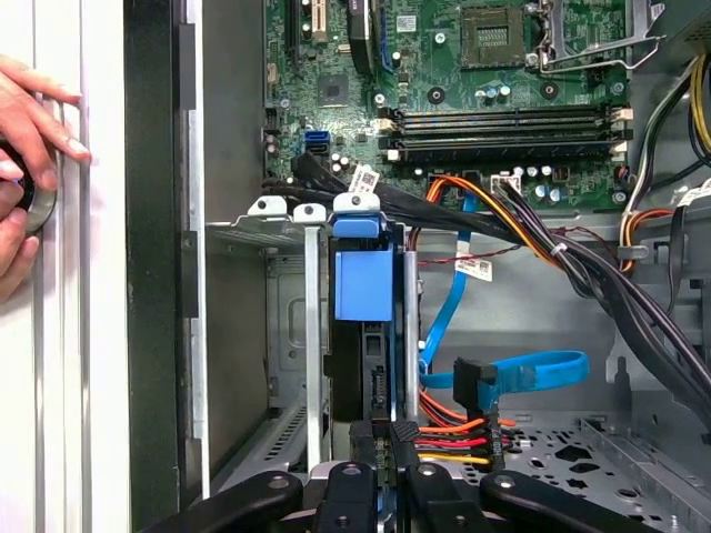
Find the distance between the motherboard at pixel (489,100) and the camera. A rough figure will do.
0.30 meters
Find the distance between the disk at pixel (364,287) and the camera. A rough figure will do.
0.17 meters
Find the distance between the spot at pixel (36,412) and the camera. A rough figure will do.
0.35 meters
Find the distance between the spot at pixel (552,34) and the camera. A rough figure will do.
0.29 meters
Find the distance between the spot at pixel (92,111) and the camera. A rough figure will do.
0.35 meters
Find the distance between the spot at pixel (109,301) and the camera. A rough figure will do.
0.35 meters
